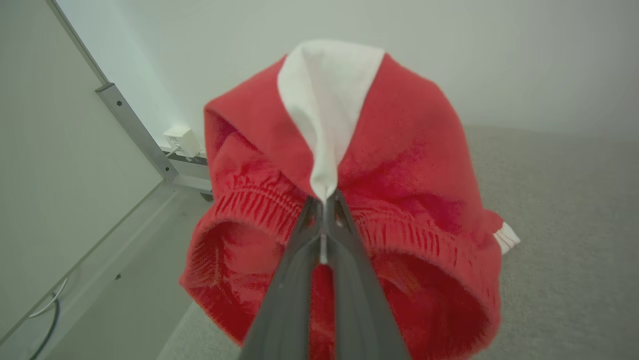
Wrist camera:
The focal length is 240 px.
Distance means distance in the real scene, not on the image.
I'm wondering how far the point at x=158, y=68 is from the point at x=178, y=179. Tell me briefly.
roughly 33.2 cm

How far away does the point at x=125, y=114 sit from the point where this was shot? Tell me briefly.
Around 62.2 cm.

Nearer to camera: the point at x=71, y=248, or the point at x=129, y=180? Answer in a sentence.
The point at x=71, y=248 is nearer.

